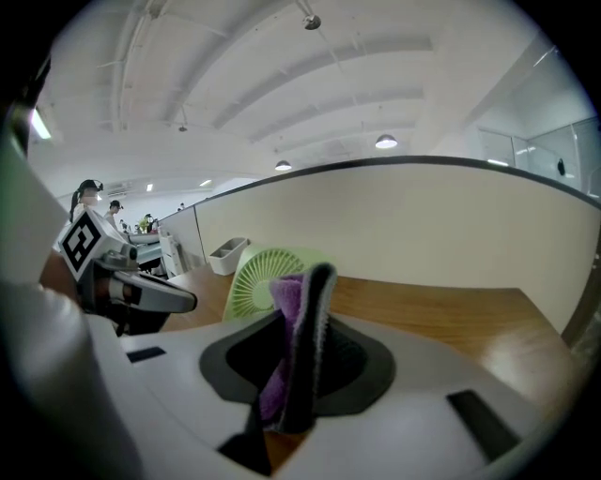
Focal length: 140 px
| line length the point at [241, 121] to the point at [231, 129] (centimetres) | 49.5 |
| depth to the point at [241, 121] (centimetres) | 312.1 |
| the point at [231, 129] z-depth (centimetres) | 336.6 |
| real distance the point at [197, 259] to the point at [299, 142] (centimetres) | 522.8 |
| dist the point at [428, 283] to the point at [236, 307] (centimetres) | 37.3 |
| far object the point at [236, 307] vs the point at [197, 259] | point at [197, 259] |
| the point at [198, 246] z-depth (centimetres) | 75.6 |
